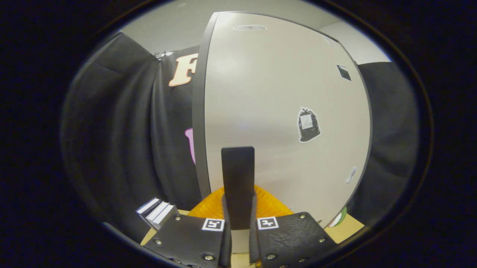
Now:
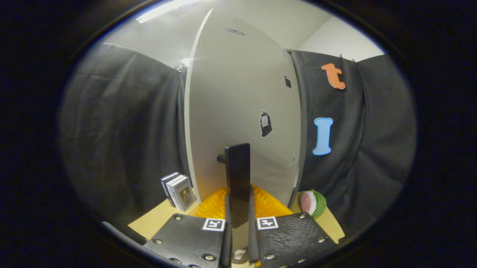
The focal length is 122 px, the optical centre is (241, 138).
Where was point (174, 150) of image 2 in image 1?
[146, 158]
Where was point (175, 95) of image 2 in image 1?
[149, 87]
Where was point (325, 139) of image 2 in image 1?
hidden
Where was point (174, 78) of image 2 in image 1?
[151, 67]
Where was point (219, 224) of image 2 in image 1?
on the gripper
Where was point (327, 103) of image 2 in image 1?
hidden
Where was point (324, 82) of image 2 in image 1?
hidden
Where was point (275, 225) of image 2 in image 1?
on the gripper
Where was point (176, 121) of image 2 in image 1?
[148, 120]
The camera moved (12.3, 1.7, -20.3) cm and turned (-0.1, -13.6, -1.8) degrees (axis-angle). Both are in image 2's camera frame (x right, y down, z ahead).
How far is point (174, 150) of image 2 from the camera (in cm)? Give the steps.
In image 1: (146, 158)
Lens distortion: too large to triangulate
Depth by eye ≈ 98.2 cm
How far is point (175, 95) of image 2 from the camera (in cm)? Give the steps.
In image 1: (149, 87)
Lens distortion: too large to triangulate
Depth by eye ≈ 94.8 cm
